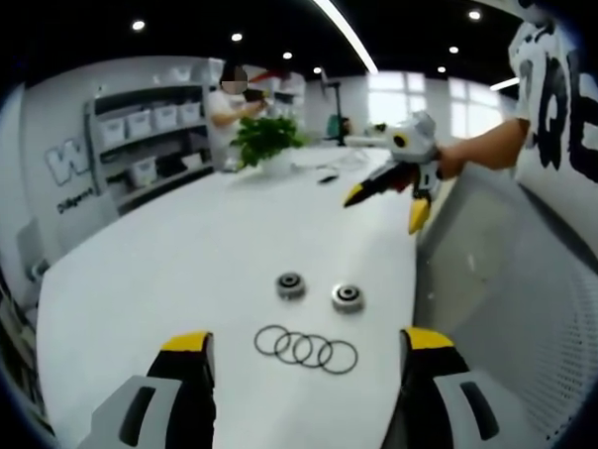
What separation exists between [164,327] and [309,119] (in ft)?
17.894

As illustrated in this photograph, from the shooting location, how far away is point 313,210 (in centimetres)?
55.2

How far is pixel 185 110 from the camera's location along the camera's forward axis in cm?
187.6

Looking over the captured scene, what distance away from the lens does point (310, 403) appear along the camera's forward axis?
145 mm

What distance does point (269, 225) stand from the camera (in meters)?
0.499

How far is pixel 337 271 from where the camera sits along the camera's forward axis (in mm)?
325

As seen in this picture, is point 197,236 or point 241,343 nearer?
point 241,343

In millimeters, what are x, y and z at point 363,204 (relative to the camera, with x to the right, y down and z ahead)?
(179, -56, 561)

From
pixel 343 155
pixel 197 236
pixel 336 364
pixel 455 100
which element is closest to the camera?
pixel 336 364

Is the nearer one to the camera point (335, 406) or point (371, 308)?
point (335, 406)

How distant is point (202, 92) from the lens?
219.6 centimetres

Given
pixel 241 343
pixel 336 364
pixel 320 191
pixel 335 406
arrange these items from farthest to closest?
1. pixel 320 191
2. pixel 241 343
3. pixel 336 364
4. pixel 335 406

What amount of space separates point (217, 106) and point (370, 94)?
4.276 metres

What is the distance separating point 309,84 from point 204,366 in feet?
19.014

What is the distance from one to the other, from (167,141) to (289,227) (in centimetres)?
270.9

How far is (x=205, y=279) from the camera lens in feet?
1.091

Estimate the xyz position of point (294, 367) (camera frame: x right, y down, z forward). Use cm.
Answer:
(-0.6, 15.0, 18.5)

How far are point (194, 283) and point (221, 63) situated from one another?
306.1 centimetres

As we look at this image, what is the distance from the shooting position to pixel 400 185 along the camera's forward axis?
34.1 cm

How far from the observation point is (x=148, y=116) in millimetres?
1543

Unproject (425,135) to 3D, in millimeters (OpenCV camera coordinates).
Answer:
(191, -139, 259)

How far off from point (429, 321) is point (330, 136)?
6.945 ft

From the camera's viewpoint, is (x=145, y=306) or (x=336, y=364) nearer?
(x=336, y=364)
